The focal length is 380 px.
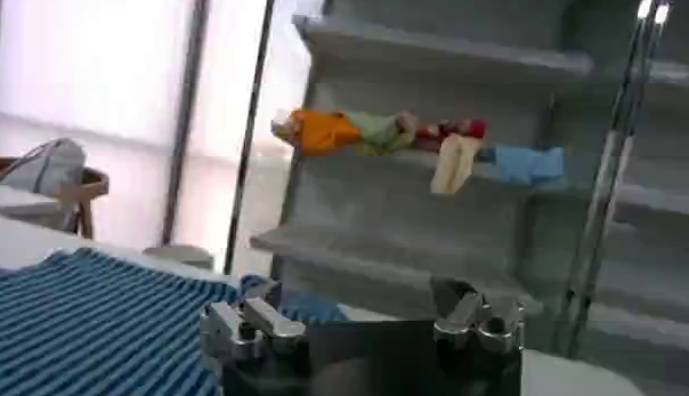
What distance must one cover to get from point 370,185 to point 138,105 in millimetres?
1101

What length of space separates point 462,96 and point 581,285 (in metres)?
0.67

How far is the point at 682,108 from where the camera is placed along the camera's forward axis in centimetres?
100.8

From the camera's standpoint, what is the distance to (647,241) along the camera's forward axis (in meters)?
1.16

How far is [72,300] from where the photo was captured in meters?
0.40

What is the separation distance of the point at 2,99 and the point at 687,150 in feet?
8.61

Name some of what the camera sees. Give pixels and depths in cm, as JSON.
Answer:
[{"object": "shirt", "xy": [84, 322], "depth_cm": 36.4}]

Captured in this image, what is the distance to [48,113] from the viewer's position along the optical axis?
1.72 metres

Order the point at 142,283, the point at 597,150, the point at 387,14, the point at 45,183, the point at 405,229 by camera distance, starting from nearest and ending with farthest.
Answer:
1. the point at 142,283
2. the point at 45,183
3. the point at 597,150
4. the point at 387,14
5. the point at 405,229

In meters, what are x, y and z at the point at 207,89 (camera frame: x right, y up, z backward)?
(-0.590, 0.463, -1.638)

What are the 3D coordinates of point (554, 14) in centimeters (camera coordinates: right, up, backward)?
(66.3, 57.7, -118.5)

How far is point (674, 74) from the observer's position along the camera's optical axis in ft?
2.91

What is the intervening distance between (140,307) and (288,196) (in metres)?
0.98

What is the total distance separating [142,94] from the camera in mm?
1663

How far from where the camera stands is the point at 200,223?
5.457 ft

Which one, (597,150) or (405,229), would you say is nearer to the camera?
(597,150)

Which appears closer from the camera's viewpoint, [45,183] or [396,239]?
[45,183]

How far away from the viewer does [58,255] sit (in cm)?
50.2
